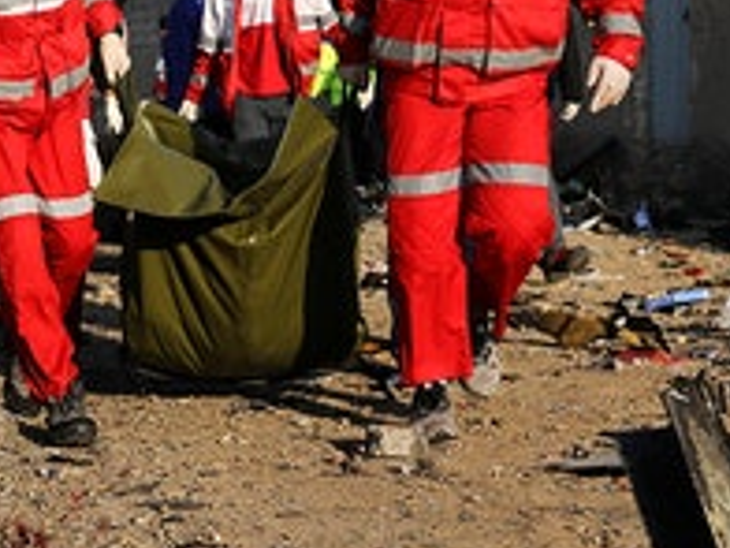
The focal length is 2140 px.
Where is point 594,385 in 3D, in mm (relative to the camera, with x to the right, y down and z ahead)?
(693, 342, 6761)

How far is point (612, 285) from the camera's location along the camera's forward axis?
946cm

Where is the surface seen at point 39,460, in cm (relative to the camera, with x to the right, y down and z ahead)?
(-85, 49, 560)

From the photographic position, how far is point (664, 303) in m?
8.51

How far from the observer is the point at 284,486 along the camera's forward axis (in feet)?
17.4

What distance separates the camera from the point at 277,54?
9.55 m

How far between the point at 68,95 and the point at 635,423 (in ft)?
6.01

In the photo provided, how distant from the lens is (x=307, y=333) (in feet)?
20.6

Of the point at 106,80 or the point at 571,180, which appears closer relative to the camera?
the point at 106,80

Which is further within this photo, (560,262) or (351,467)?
(560,262)

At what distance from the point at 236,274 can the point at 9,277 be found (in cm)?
66

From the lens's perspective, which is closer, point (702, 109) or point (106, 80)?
point (106, 80)

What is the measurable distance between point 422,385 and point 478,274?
0.49 m

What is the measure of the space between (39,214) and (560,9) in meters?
1.56

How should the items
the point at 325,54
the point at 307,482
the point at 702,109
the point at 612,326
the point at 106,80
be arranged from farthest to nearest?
the point at 702,109
the point at 325,54
the point at 612,326
the point at 106,80
the point at 307,482

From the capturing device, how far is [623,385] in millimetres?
6758

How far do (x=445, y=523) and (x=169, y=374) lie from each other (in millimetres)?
1686

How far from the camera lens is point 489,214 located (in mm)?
5935

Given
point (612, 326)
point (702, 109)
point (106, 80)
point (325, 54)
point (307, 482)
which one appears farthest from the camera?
point (702, 109)

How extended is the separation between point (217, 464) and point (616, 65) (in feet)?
5.20

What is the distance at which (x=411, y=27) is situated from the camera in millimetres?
5860

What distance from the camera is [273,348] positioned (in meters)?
6.25

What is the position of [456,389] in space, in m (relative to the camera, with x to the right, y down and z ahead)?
(0.26, 0.34, 6.41)
